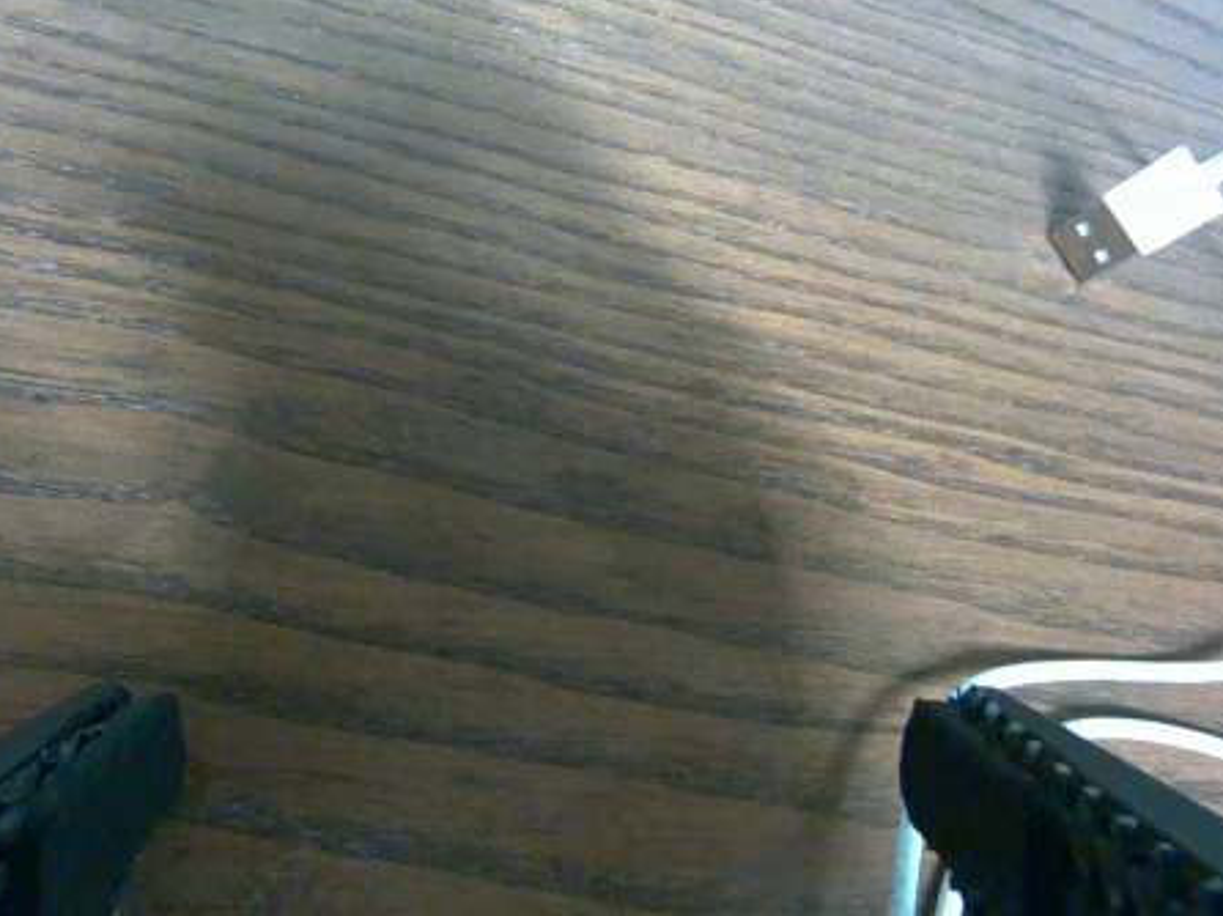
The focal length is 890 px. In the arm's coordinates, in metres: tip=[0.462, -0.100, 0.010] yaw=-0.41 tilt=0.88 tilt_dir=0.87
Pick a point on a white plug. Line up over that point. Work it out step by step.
White plug: at (1133, 212)
Where the gripper would land: (488, 743)
Gap right in the picture ≈ 0.118 m
Gap up in the picture ≈ 0.095 m
Picture right, in the arm's axes = (cos(yaw), sin(yaw)) = (cos(-0.41), sin(-0.41)) = (0.917, -0.399)
Picture up, in the arm's axes = (-sin(yaw), cos(yaw)) = (0.399, 0.917)
Move = gap right · picture right + gap up · picture up = 0.118 · (0.917, -0.399) + 0.095 · (0.399, 0.917) = (0.146, 0.040) m
Goal = tip + move = (0.462, -0.100) + (0.146, 0.040) = (0.608, -0.060) m
Distance to move = √(0.146² + 0.040²) = 0.151 m
Already lined up (within 0.02 m)? 0.151 ≥ 0.02, so no
